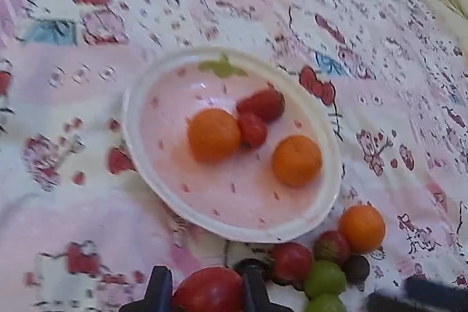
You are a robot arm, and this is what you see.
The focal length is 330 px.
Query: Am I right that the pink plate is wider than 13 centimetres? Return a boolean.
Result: true
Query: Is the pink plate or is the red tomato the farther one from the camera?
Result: the pink plate
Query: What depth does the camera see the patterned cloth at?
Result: 20 centimetres
